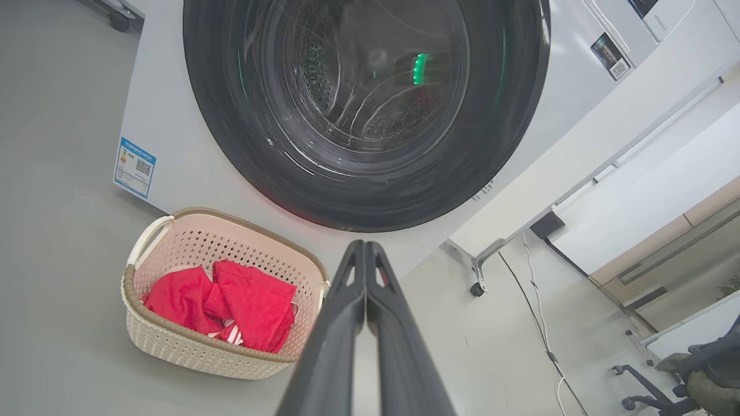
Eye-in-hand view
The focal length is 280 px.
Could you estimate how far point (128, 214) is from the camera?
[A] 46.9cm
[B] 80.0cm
[A]

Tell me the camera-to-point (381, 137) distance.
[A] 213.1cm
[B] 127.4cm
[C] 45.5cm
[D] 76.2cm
[C]

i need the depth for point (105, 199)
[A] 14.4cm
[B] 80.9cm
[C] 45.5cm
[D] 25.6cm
[C]

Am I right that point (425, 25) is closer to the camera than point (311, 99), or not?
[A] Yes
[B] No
[A]

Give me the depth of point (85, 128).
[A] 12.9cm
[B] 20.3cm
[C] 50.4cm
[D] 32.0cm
[C]

